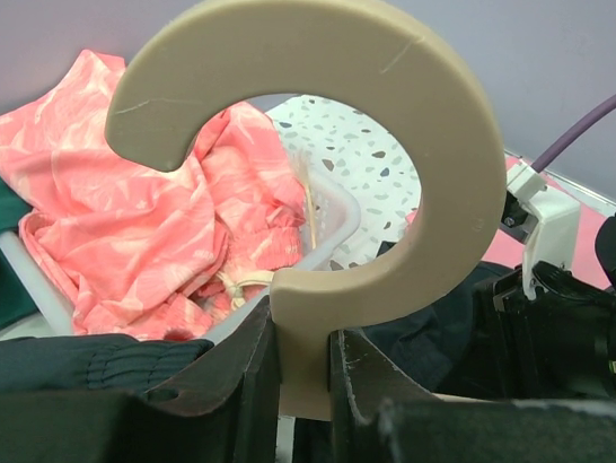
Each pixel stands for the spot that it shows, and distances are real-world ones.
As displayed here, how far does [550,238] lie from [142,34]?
52.3 cm

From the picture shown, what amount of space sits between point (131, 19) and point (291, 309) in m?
0.55

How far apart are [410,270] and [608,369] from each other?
0.20m

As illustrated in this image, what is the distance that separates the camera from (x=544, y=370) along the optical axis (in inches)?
9.91

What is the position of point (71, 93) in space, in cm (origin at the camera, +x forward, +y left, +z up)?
(50.8, 26.6, 15.6)

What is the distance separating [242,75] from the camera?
0.241 ft

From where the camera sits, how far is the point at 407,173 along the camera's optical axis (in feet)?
1.94

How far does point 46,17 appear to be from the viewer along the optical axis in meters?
0.48

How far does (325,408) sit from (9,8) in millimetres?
527

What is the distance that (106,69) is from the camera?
0.51m

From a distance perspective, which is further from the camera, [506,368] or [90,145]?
[90,145]

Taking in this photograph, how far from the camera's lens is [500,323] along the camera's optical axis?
0.26m

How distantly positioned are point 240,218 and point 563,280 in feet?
0.98

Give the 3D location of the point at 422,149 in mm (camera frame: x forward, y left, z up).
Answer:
(75, -20, 14)

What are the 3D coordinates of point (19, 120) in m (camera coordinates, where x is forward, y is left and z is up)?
(0.492, 0.313, 0.121)

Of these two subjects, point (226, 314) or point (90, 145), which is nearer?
point (226, 314)

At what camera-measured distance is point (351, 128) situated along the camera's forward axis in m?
0.67

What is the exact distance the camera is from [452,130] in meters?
0.07

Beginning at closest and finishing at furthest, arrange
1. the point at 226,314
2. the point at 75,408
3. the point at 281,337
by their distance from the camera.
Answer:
1. the point at 75,408
2. the point at 281,337
3. the point at 226,314

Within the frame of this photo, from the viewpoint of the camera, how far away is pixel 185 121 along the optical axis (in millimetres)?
81

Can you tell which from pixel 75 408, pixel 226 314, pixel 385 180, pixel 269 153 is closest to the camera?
pixel 75 408

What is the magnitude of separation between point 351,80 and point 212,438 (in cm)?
5.7

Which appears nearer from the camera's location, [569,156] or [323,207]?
[323,207]
